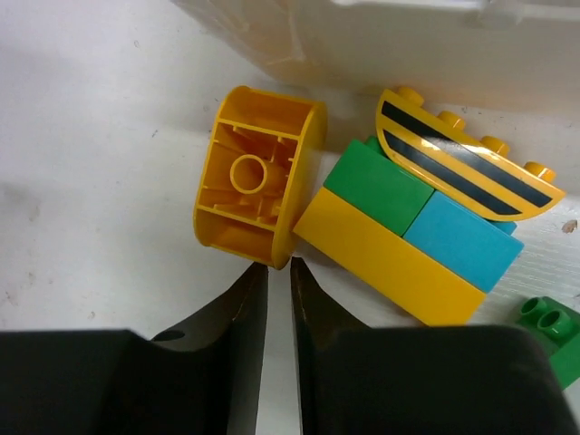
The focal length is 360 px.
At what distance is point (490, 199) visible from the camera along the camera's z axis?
111mm

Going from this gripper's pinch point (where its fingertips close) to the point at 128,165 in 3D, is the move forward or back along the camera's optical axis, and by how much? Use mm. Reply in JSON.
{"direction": "forward", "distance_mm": 28}

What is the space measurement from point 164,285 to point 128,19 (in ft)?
0.431

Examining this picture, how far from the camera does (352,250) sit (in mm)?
121

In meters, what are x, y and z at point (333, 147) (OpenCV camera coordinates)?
(0.018, -0.031, 0.152)

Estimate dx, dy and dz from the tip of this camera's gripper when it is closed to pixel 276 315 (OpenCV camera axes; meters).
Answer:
(-0.002, 0.024, 0.013)

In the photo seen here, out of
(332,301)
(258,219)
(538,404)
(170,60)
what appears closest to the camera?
(538,404)

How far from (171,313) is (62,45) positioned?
0.489 ft

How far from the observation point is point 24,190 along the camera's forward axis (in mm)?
193

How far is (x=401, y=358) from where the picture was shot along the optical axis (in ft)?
0.105

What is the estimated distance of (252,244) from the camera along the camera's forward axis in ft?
0.410

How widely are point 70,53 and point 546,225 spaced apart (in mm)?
234

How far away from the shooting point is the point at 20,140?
193 millimetres

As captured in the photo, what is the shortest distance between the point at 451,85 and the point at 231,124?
0.241 feet

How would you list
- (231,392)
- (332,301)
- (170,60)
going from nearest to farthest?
(231,392), (332,301), (170,60)

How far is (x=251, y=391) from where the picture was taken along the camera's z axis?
0.105m

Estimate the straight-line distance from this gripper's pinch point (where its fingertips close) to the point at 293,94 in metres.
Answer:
0.074

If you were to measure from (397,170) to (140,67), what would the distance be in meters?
0.135

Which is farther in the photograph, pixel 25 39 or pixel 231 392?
pixel 25 39

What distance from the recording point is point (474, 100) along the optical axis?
130mm

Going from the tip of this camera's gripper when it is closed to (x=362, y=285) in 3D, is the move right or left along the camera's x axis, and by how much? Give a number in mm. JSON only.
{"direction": "right", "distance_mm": 35}

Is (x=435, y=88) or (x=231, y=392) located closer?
(x=231, y=392)

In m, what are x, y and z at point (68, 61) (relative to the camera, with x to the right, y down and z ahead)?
(-0.116, -0.082, 0.183)

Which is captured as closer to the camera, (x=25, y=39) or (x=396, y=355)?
(x=396, y=355)

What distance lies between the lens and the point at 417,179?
116 millimetres

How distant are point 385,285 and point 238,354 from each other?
5.8 cm

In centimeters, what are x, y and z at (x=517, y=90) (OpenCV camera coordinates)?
(7.1, -4.1, 11.1)
